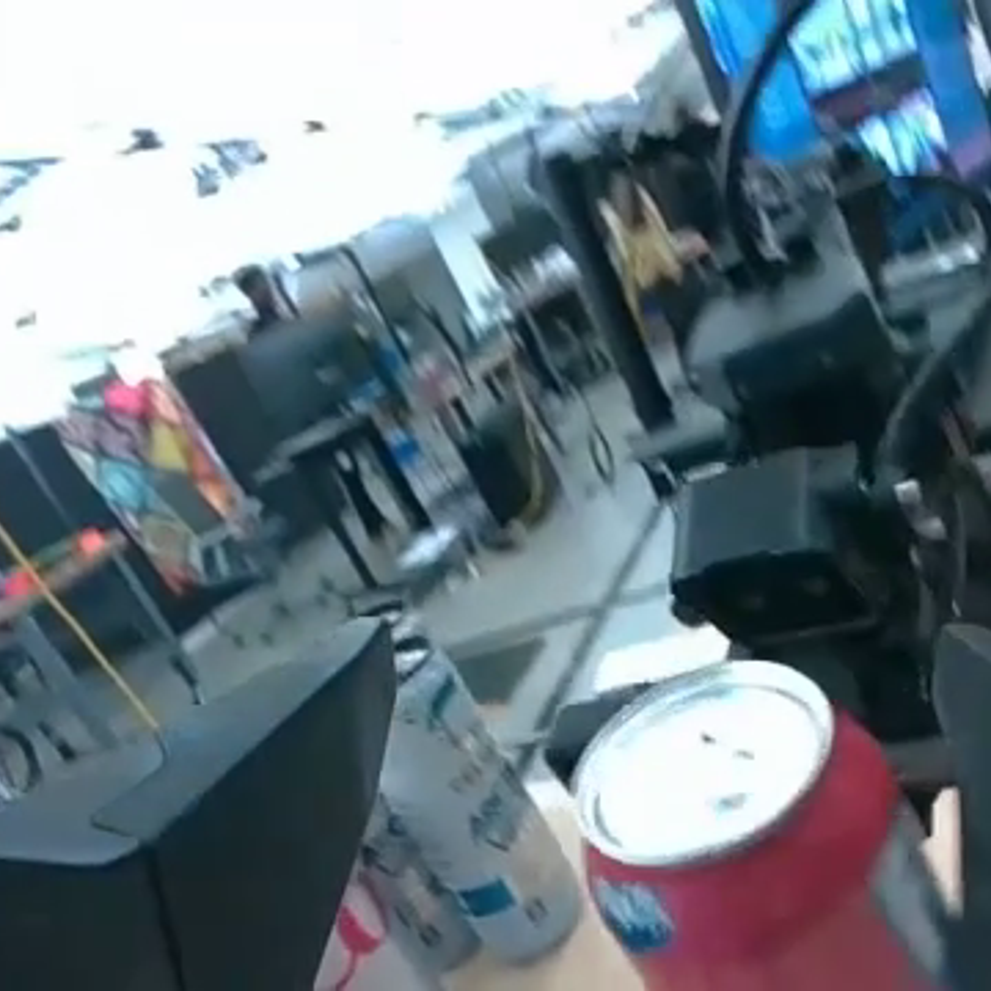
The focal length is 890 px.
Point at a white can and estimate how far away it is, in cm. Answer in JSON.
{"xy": [452, 785], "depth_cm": 39.4}
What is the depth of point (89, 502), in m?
4.528
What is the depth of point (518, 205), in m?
5.136
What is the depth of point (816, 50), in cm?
105.5
